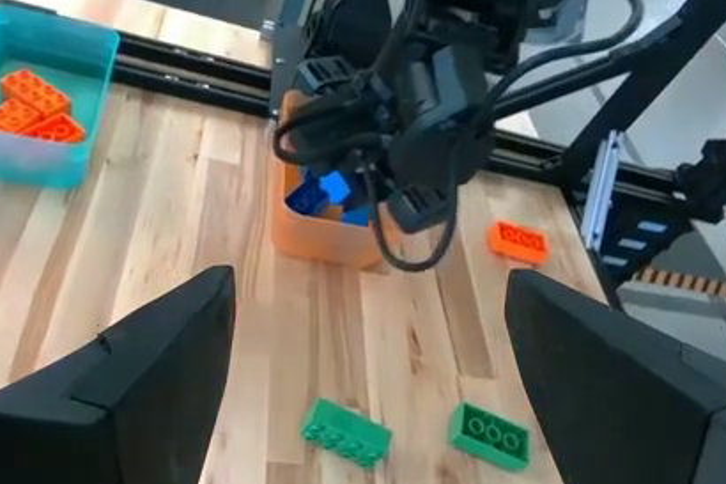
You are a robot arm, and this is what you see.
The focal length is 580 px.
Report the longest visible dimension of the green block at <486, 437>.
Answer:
About 7.2 cm
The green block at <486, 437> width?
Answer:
About 3.8 cm
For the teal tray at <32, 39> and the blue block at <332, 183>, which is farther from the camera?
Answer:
The teal tray
